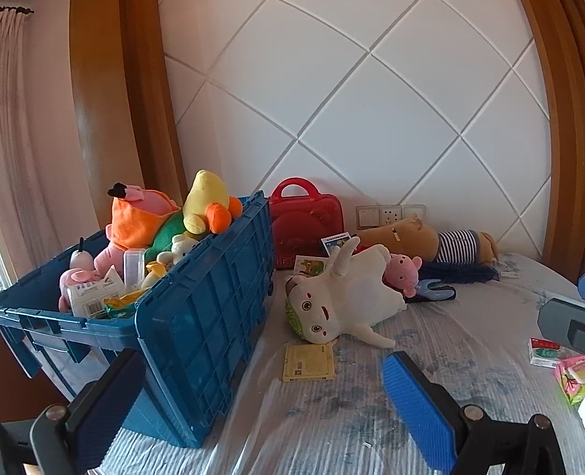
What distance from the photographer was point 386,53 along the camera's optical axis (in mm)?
818

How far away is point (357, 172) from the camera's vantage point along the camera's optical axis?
98.4cm

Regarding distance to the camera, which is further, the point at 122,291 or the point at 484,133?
the point at 484,133

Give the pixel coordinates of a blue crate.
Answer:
(211, 331)

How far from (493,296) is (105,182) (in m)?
1.397

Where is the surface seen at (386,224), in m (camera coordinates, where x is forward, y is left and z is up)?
(1.017, -0.346, 0.054)

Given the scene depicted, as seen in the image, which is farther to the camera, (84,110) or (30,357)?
(84,110)

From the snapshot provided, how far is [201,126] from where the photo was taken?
3.262 ft

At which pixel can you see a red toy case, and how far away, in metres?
[306, 226], 0.903 metres

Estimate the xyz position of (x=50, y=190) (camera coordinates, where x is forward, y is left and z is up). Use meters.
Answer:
(1.177, 1.339, 0.317)

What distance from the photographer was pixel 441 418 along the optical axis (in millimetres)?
64

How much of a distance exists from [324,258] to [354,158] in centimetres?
38.3

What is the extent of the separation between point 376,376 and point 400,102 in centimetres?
85.7

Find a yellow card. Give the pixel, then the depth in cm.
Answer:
(308, 363), 54.6 cm

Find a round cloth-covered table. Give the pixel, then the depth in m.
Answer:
(356, 457), 0.336 m

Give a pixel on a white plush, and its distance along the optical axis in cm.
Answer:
[349, 301], 57.2 cm

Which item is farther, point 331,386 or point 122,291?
point 331,386

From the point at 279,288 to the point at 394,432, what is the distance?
0.547 metres

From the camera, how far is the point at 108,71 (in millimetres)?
784

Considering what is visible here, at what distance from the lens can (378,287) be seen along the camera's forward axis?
0.595 m

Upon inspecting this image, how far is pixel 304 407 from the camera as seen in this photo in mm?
445

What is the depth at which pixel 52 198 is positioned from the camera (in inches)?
47.12
